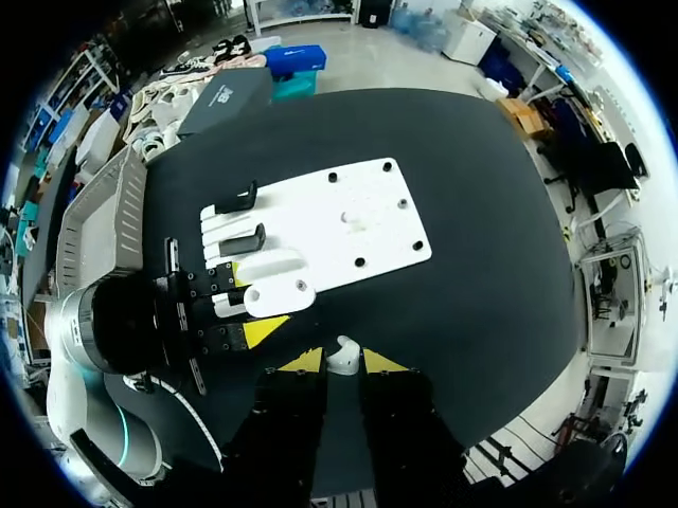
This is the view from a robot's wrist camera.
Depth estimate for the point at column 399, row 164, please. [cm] It's about 30.8 centimetres away.
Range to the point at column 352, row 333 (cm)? It's roughly 27.1 centimetres from the lens.
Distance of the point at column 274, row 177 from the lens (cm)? The point at column 274, row 177 sits about 29.5 centimetres away.
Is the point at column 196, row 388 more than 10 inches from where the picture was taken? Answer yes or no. No
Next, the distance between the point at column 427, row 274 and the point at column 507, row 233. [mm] About 182 millimetres.
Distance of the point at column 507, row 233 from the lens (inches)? I'd estimate 12.0 inches.
